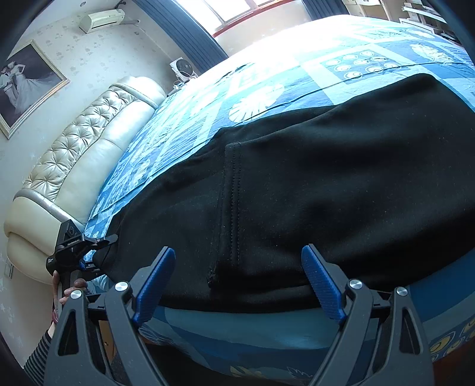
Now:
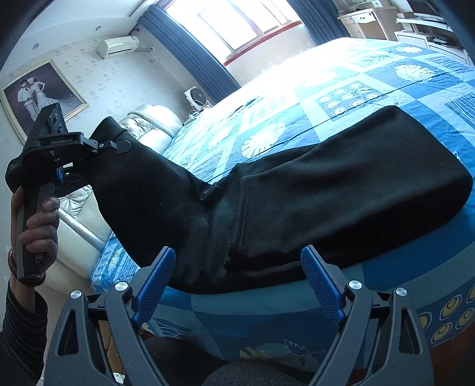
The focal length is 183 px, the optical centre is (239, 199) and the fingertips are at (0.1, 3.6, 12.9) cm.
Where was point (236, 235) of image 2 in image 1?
[224, 240]
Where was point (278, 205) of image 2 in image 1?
[286, 189]
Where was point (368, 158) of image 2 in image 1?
[415, 131]
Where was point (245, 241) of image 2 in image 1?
[239, 248]
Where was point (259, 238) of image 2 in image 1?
[261, 244]
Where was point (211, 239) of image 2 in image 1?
[187, 239]
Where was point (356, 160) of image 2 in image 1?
[399, 131]
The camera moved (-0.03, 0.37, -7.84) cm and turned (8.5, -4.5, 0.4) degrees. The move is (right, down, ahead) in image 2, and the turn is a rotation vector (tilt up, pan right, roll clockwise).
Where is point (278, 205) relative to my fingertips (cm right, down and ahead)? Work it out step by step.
Match in image 1: (286, 189)
Lens distortion: small
Without the rotation = (286, 189) rotated by (-8.5, 4.5, -0.4) degrees = (302, 216)
Shift in x = 302 - 278 = 24 px
Pixels from centre = 302 - 239 = 63 px
Depth = (focal length * move right - pixels from centre * move ahead) / shift = (183 * (-0.03) - 63 * (-7.84)) / 24 = (-5.49 - (-493.92)) / 24 = 488.43 / 24 = 20.4 cm
Right of the camera ~ 4.5 cm
Down from the camera ~ 0.7 cm
From the fingertips = (right, down, depth) - fingertips = (4.5, 0.7, 20.4) - (0.1, 3.6, 12.9) = (4.4, -2.9, 7.5) cm
Would closing now pinch that exact spot? no
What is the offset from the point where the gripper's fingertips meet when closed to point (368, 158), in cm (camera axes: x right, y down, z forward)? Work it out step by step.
Match in image 1: (415, 131)
Lens distortion: too large to triangulate
Depth ~ 15.1 cm
Right of the camera ~ 13.4 cm
Down from the camera ~ -4.3 cm
From the fingertips = (right, down, depth) - fingertips = (13.4, -4.3, 15.1) - (0.1, 3.6, 12.9) = (13.3, -7.9, 2.2) cm
Would closing now pinch that exact spot? no
